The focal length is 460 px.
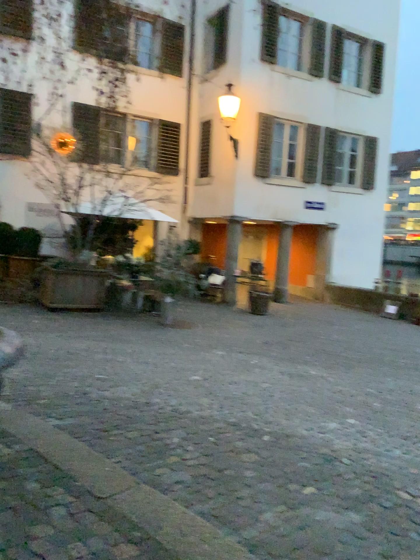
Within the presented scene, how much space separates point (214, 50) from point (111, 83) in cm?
94

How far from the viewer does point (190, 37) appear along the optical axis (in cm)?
292

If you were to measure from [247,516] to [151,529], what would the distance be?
2.14ft

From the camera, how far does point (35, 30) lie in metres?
3.43

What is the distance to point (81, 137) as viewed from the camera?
369cm

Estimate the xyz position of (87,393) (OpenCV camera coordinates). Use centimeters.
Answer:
(-110, 108, 419)

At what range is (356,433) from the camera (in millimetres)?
3730

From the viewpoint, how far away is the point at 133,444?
10.9 feet

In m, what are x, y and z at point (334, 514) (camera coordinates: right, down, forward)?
(0.72, 1.37, 2.65)

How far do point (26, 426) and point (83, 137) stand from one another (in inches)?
86.8

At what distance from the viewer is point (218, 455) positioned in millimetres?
3270

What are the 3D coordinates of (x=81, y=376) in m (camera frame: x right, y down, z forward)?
(-1.29, 1.03, 4.66)

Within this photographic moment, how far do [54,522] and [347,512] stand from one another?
5.30 feet

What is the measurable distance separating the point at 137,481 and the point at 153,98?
8.32ft

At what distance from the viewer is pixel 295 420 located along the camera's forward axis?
3949 millimetres

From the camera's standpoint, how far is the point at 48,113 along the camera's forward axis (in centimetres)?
361

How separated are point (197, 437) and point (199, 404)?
655 mm

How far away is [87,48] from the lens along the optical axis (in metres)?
3.55
